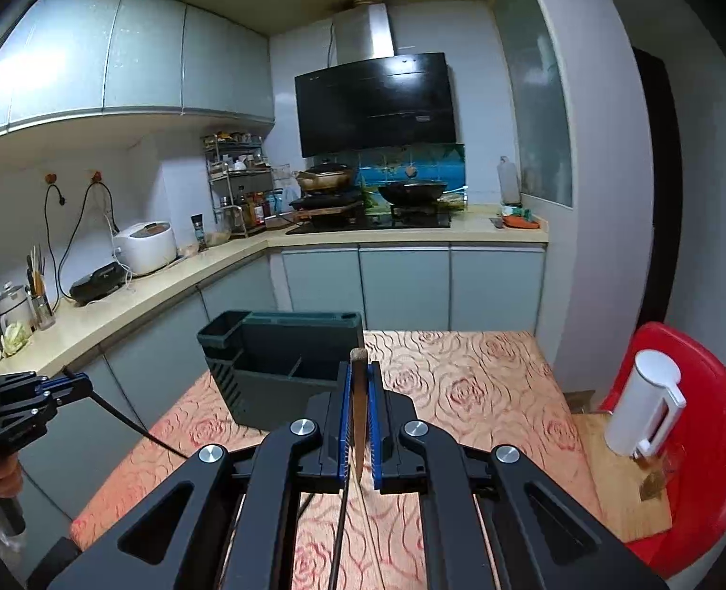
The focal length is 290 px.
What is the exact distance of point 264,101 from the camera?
1.43 meters

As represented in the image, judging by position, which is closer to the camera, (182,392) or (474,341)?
(474,341)

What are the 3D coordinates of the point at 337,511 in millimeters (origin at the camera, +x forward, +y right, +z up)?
(259, -27, -238)

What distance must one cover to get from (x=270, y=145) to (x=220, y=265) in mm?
1062

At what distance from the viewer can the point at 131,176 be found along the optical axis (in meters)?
1.06

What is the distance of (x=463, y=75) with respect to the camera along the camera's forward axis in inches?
46.56

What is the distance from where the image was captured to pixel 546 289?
3.179 ft

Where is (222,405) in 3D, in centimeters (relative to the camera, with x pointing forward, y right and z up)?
(43.8, -24.1, -18.9)

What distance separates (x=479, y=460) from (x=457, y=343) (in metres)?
0.51

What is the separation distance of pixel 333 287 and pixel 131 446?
101.6cm

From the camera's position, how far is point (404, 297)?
3.936 feet

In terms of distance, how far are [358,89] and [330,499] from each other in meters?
1.65

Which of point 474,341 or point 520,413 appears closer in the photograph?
point 520,413

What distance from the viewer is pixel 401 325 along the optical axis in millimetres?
1258

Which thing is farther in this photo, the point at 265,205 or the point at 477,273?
the point at 265,205

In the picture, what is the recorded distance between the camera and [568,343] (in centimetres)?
78.9

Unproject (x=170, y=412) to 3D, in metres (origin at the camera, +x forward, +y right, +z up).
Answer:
(0.414, -0.347, -0.210)

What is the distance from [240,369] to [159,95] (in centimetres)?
120.3

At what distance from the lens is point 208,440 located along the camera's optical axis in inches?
14.17

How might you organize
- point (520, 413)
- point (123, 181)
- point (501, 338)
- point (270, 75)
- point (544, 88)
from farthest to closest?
point (270, 75), point (123, 181), point (544, 88), point (501, 338), point (520, 413)

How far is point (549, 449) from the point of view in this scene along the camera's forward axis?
28.4 cm

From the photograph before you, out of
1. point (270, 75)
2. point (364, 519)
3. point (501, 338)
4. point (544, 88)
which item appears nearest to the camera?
point (364, 519)

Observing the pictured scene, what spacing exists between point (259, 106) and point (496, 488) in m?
1.89
